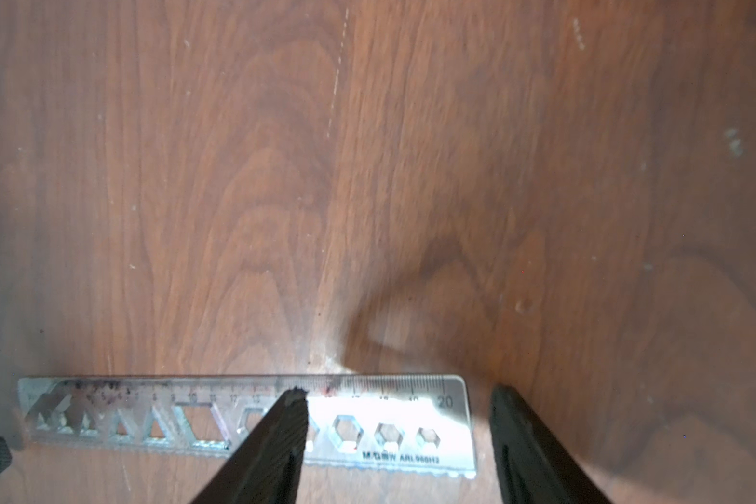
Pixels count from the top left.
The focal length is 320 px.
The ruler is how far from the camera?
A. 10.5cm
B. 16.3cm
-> A.
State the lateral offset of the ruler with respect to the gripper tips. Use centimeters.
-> Left: 0.3cm.
